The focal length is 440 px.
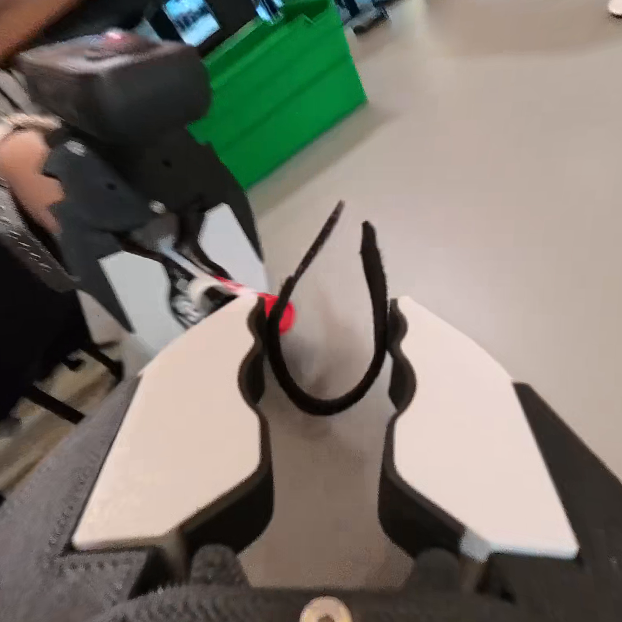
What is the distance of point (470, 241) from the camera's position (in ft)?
0.818

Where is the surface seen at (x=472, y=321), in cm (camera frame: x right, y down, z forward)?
(8.0, 0.5, 21.1)

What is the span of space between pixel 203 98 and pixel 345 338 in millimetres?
143

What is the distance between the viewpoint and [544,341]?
0.183 meters

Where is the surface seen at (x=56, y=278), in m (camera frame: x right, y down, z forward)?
(-0.165, -0.021, 0.291)

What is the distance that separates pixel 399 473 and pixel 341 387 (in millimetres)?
157

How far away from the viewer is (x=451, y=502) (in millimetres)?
68

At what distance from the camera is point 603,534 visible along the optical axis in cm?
6.2

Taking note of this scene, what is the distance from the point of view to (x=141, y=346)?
0.384m

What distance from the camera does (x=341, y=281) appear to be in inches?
11.46

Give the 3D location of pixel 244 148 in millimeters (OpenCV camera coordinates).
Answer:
(-69, -171, 470)

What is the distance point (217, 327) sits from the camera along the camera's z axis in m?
0.112

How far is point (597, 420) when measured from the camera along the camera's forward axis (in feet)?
0.497

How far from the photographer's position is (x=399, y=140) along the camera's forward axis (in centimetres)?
38.2
